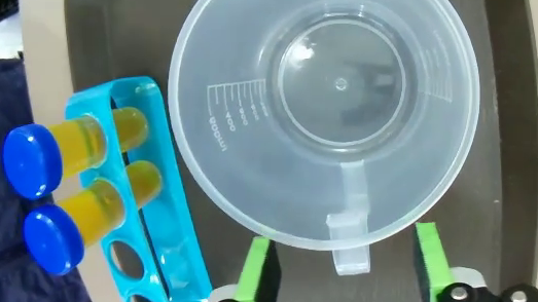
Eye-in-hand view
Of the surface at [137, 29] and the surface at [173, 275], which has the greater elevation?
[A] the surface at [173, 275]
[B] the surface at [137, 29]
A
